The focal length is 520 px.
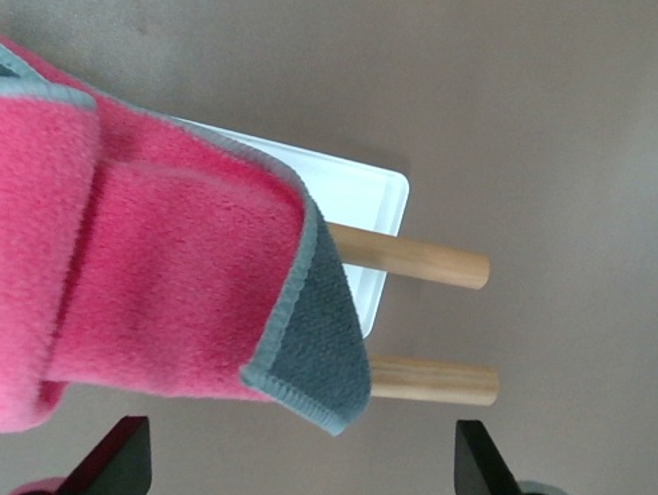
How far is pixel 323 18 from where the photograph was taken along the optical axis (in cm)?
27.6

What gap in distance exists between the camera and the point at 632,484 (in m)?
0.432

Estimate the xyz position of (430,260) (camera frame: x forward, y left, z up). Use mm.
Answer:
(209, -41, -5)

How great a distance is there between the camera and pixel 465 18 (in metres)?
0.297

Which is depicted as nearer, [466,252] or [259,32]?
[466,252]

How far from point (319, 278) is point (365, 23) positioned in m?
0.182

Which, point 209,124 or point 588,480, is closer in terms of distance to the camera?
point 209,124

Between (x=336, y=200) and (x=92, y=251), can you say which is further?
(x=336, y=200)

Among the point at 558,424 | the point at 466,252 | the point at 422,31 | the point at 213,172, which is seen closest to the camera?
the point at 213,172

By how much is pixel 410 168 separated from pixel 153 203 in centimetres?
18.4

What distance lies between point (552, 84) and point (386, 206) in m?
0.134

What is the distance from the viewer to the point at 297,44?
27.7 cm

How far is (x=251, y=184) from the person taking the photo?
0.180 m

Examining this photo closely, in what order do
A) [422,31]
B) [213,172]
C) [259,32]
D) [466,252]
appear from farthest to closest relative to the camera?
[422,31], [259,32], [466,252], [213,172]

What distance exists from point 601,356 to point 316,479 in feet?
0.754

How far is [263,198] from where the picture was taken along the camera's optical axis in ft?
0.581

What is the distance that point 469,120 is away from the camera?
12.34 inches

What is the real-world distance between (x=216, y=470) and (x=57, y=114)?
0.837 feet

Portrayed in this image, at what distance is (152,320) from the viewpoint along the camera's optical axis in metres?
0.156

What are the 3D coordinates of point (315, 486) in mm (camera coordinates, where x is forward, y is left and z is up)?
(349, 9, -159)

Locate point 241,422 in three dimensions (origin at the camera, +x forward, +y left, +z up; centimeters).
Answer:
(32.3, 5.4, -10.8)

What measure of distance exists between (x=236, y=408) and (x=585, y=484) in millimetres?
297

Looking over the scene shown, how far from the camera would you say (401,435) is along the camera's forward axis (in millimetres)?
357
